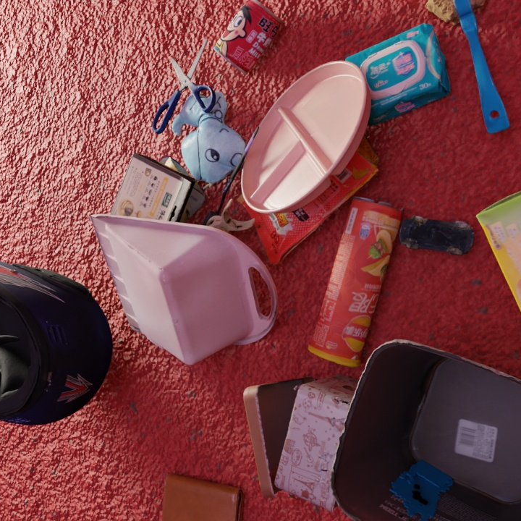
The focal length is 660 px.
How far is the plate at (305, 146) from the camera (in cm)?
89.1
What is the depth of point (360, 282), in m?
0.840
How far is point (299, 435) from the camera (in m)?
0.766
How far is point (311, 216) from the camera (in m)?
0.896
